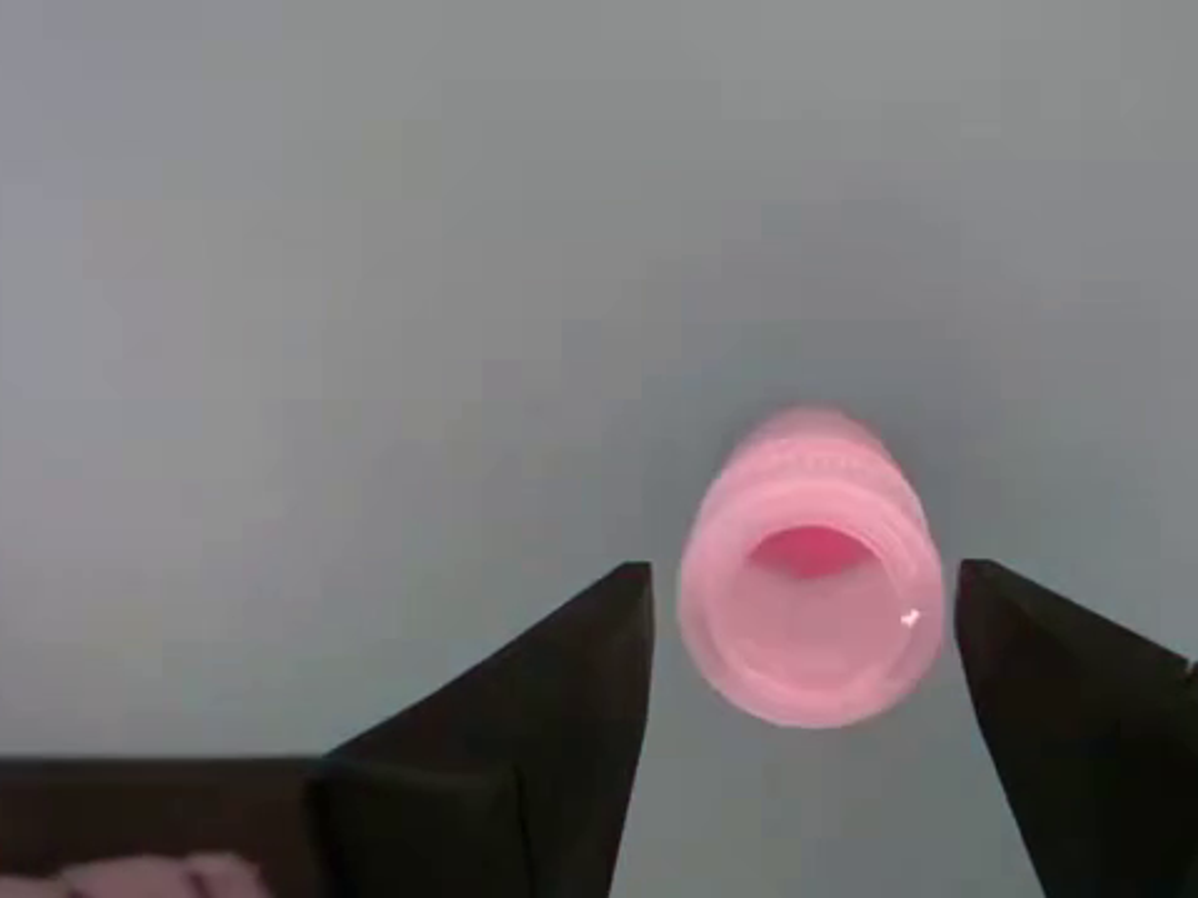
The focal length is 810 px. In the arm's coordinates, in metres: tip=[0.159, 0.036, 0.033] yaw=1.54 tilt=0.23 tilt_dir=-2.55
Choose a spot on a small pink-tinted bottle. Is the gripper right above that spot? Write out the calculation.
Small pink-tinted bottle: at (762, 624)
Where the gripper would land: (801, 593)
Error right in the picture ≈ -0.005 m
Error up in the picture ≈ 0.000 m
Picture right, in the arm's axes = (cos(yaw), sin(yaw)) = (cos(1.54), sin(1.54)) = (0.031, 1.000)
Picture up, in the arm's axes = (-sin(yaw), cos(yaw)) = (-1.000, 0.031)
Move = error right × picture right + error up × picture up = -0.005 × (0.031, 1.000) + 0.000 × (-1.000, 0.031) = (0.000, -0.005) m
Target = tip + move = (0.159, 0.036) + (0.000, -0.005) = (0.159, 0.031) m
Length of the move = √(0.000² + (-0.005)²) = 0.005 m
Lined up (within 0.02 m)? 0.005 < 0.02, so yes
